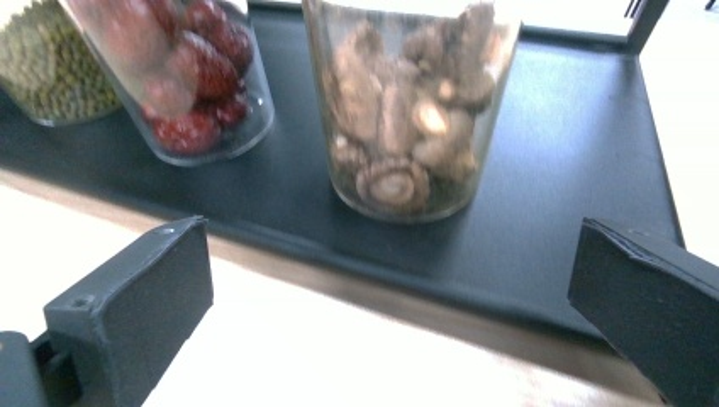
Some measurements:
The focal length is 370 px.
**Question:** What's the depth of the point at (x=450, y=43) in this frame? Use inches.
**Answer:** 3.9 in, roughly.

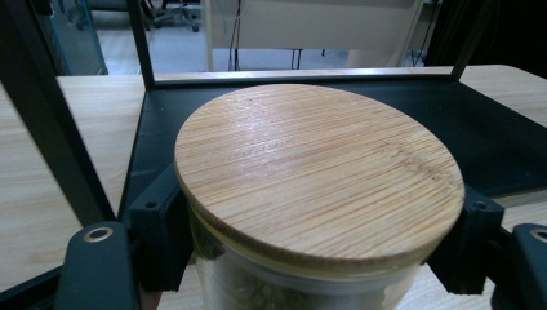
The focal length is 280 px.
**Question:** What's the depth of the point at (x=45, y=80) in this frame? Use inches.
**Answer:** 3.2 in, roughly.

